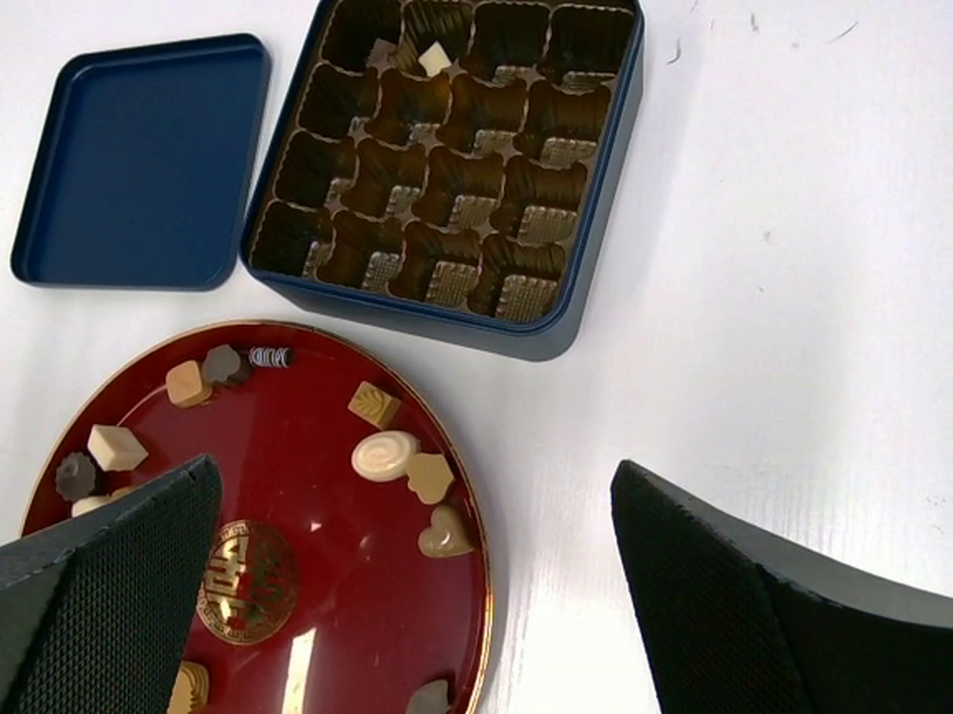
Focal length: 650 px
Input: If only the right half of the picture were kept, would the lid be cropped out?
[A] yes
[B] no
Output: [A] yes
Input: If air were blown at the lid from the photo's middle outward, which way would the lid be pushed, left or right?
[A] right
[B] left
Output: [B] left
